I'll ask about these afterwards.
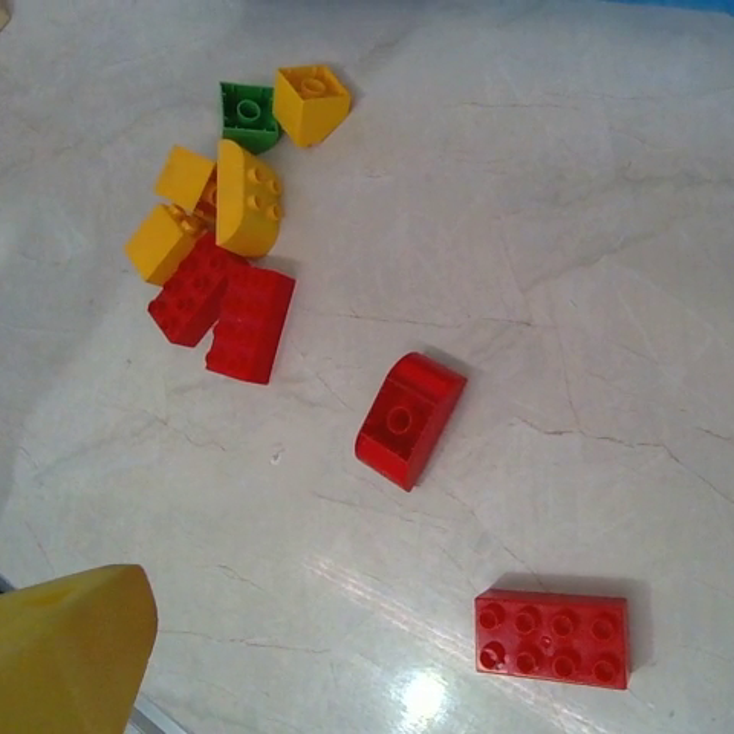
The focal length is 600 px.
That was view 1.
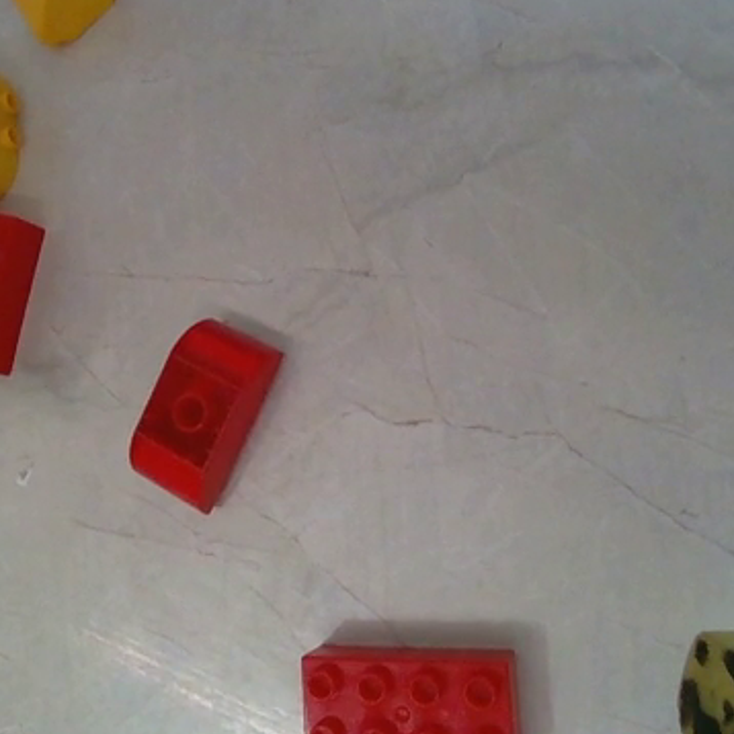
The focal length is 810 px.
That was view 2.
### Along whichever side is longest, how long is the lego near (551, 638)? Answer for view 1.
Looks like 6.5 centimetres.

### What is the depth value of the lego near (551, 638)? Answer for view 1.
Roughly 25.1 centimetres from the viewpoint.

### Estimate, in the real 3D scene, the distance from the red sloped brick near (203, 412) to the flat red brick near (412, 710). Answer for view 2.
It comes to 11.4 centimetres.

